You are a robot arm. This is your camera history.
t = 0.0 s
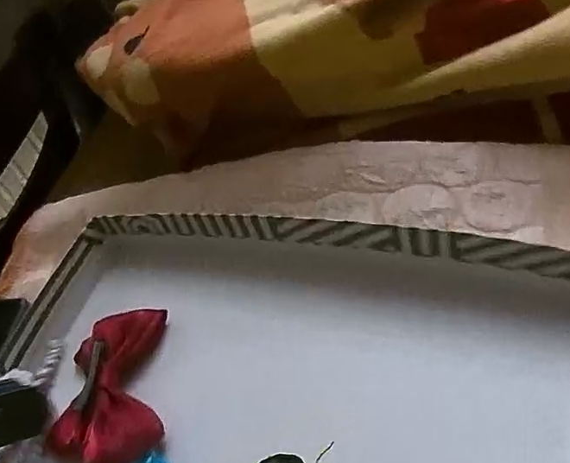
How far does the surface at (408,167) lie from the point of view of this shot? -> 313 millimetres
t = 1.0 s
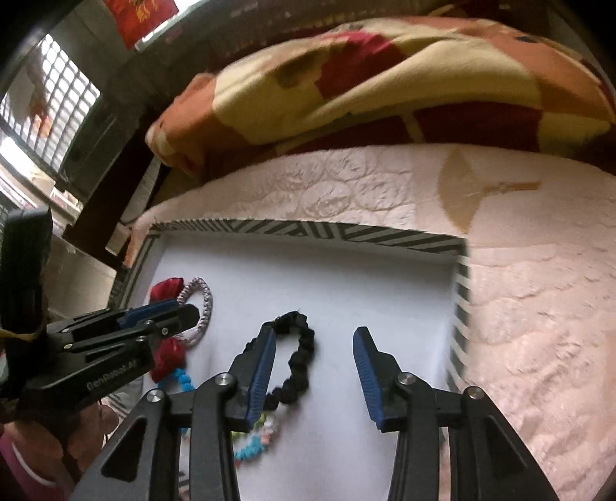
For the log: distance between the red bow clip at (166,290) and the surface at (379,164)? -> 235 millimetres
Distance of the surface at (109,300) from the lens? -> 282 millimetres
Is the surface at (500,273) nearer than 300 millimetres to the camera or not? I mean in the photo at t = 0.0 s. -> Yep
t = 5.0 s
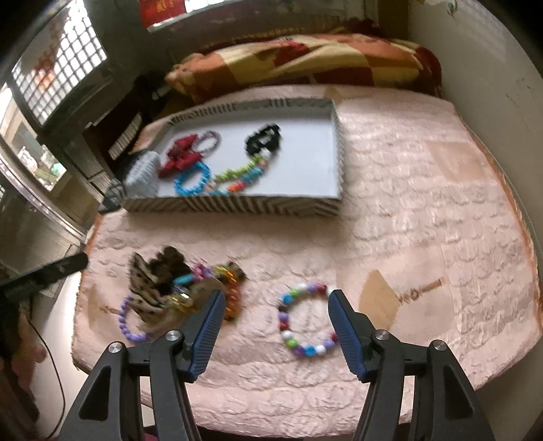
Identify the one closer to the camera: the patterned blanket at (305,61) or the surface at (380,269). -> The surface at (380,269)
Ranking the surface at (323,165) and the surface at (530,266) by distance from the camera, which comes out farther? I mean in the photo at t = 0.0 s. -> The surface at (323,165)
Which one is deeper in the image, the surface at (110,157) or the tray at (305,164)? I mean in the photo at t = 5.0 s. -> The surface at (110,157)
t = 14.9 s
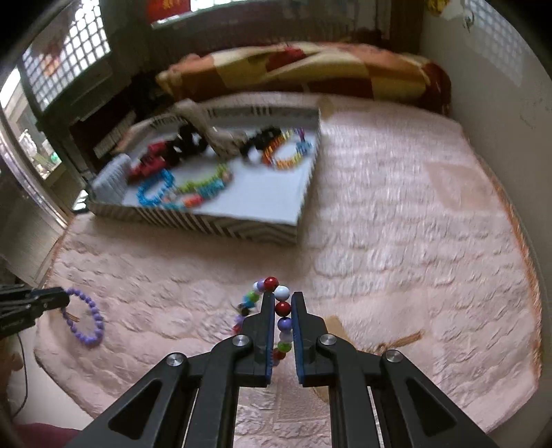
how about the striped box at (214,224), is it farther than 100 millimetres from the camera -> Yep
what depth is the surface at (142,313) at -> 168 millimetres
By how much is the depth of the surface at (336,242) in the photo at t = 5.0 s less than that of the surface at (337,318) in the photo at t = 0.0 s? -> 65 millimetres
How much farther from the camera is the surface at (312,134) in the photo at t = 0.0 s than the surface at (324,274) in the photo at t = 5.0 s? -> 160 millimetres
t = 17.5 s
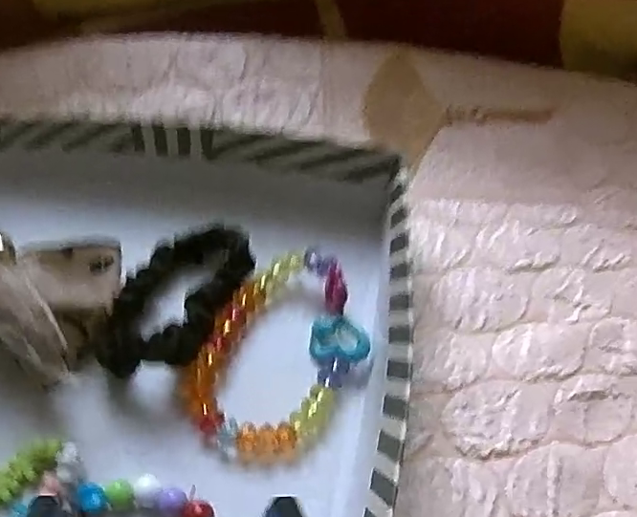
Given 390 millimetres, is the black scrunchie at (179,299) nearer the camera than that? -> Yep
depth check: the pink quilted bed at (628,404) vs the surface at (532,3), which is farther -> The surface at (532,3)
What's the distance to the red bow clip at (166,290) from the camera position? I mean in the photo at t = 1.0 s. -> 215 millimetres
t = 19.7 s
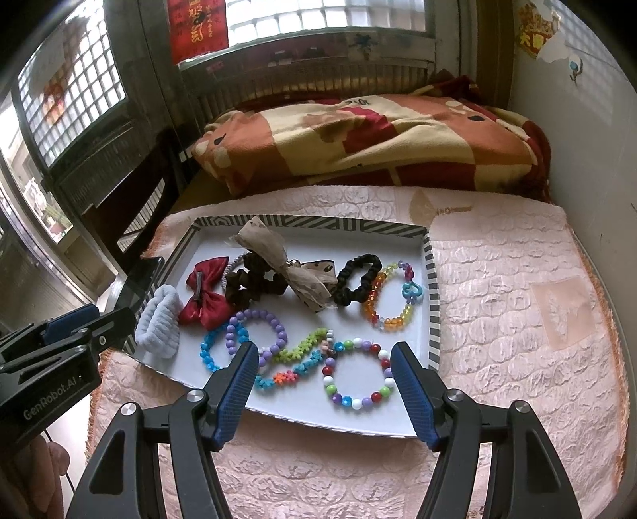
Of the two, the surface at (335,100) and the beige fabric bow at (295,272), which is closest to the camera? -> The beige fabric bow at (295,272)
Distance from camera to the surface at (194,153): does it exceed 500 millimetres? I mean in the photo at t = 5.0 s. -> Nope
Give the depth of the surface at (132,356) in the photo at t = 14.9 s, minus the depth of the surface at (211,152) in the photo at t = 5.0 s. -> -160 millimetres
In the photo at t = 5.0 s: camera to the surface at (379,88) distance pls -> 320 millimetres
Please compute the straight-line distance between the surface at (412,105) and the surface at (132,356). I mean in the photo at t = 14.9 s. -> 609 millimetres
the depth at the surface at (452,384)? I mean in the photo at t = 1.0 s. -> 93 millimetres
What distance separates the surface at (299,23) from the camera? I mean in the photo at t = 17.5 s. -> 313 millimetres
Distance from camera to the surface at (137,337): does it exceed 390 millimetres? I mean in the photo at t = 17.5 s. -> Nope
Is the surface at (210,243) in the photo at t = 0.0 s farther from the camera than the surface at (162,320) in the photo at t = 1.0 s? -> Yep
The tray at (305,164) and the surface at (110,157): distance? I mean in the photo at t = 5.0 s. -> 504 millimetres
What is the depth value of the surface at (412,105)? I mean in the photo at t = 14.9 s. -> 314 millimetres
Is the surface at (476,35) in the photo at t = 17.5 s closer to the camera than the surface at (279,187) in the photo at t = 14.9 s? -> Nope
